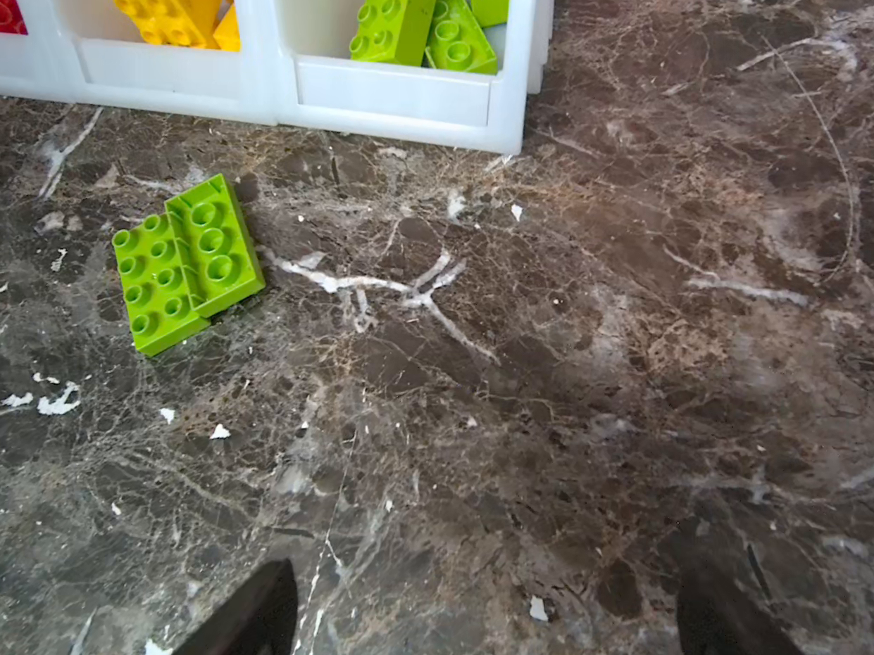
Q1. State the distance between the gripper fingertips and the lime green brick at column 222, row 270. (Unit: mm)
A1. 196 mm

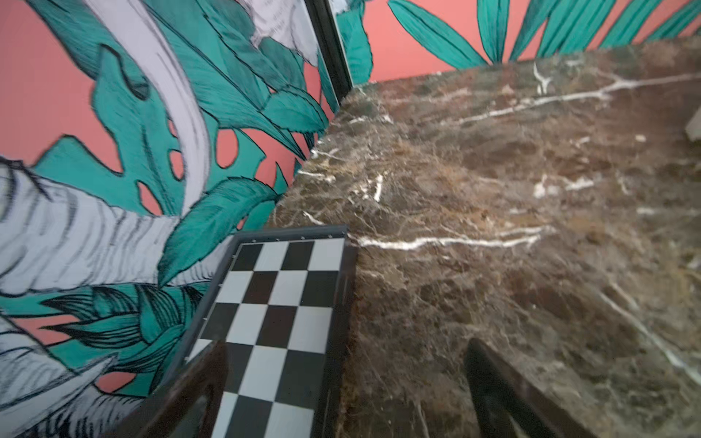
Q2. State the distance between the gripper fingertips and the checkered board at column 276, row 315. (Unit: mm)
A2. 105 mm

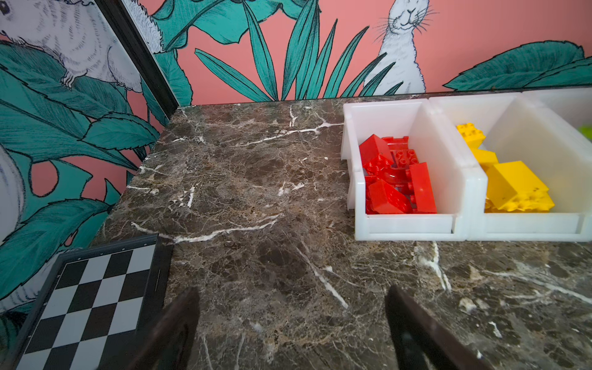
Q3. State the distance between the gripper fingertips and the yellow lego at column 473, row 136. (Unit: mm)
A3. 351 mm

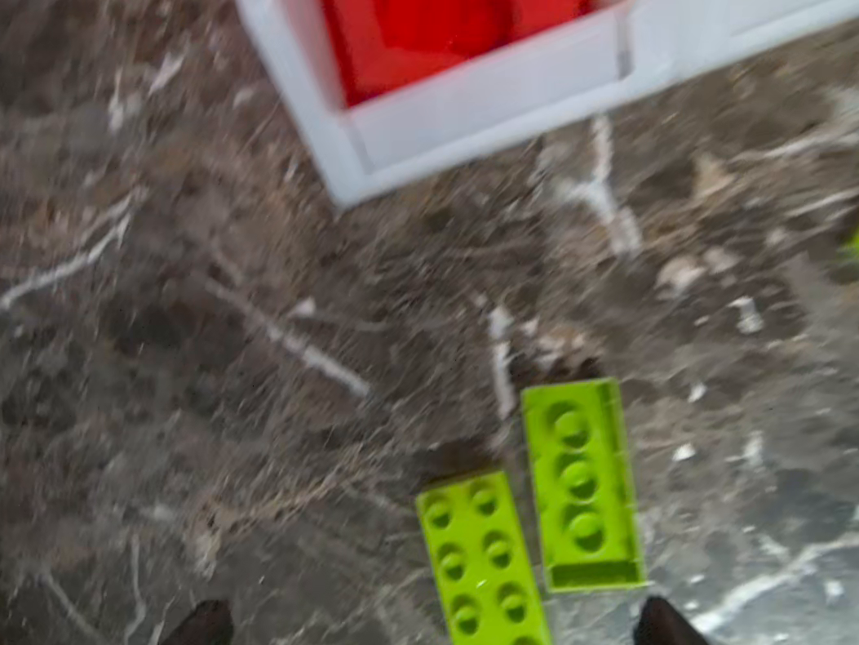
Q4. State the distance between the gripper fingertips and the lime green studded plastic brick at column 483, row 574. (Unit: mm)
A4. 97 mm

